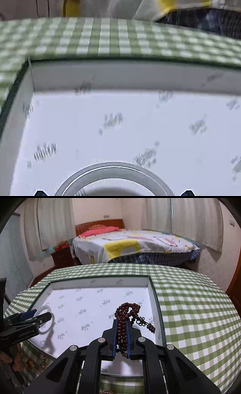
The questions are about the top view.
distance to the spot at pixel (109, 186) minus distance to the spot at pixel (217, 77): -7.8 cm
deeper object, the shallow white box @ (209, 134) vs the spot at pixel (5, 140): the shallow white box @ (209, 134)
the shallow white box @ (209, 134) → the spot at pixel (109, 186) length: 9.6 cm
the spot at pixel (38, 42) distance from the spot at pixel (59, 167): 23.3 cm
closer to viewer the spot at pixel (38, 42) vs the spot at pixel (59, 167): the spot at pixel (59, 167)
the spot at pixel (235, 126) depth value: 19.2 cm
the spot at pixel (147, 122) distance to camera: 18.6 cm
